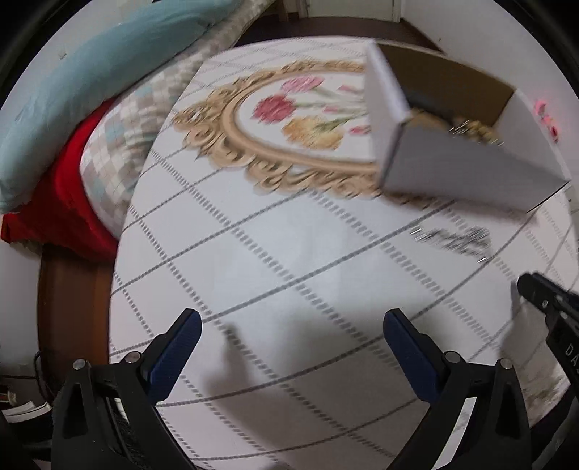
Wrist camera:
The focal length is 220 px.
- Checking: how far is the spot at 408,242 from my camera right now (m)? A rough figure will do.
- around 0.14 metres
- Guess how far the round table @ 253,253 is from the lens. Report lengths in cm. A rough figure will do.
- around 15 centimetres
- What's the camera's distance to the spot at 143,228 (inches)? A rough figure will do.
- around 7 inches
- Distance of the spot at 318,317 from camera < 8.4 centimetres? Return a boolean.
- false
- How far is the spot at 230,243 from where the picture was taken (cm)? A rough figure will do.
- around 16 centimetres
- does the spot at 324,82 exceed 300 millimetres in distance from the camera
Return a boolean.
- false
